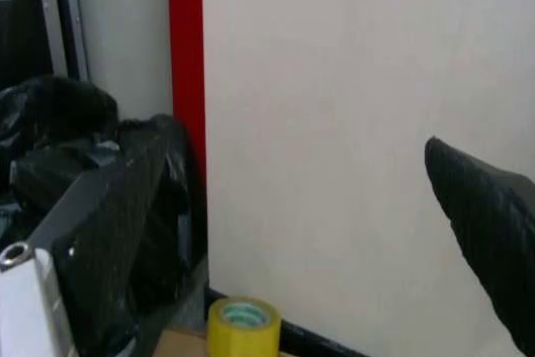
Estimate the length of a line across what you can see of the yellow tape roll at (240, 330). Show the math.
Physical size ≈ 11.3 cm
Edge pixels: (207, 330), (279, 330)
Apparent size = 279 - 207 = 72 px
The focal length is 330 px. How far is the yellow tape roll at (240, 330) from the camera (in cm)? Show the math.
Depth = focal length * physical size / apparent size = 330 * 11.3 / 72 = 51.8 cm
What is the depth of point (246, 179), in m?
0.531
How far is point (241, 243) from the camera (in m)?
0.570
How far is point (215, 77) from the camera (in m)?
0.500
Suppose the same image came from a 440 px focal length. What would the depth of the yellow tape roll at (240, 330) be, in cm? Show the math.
Depth = focal length * physical size / apparent size = 440 * 11.3 / 72 = 69.1 cm
